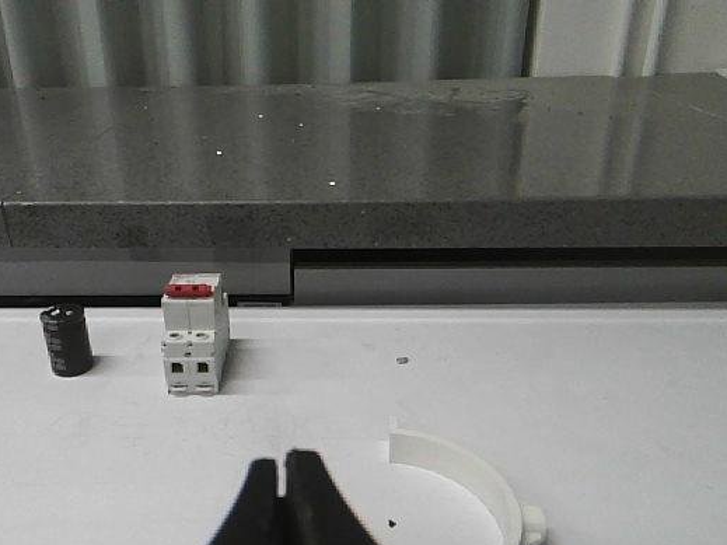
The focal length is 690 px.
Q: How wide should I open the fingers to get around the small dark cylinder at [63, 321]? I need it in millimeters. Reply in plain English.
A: To grasp the small dark cylinder at [63, 321], the gripper must open about 27 millimeters.
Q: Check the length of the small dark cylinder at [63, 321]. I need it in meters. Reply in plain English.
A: At full length, the small dark cylinder at [63, 321] measures close to 0.052 meters.
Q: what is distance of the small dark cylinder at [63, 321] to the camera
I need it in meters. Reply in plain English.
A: The small dark cylinder at [63, 321] appears at a camera distance of 0.483 meters.
